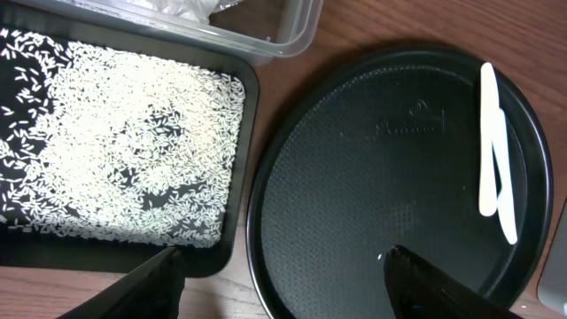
Input: For the next grasp on the rice-filled black tray at <32, 248>, shift left or shift right? Tell me briefly.
Output: Left, judging by the image.
Input: please estimate depth for the rice-filled black tray at <32, 248>
Report lengths in centimeters. Tell me briefly.
Output: Looks like 23.8 cm.
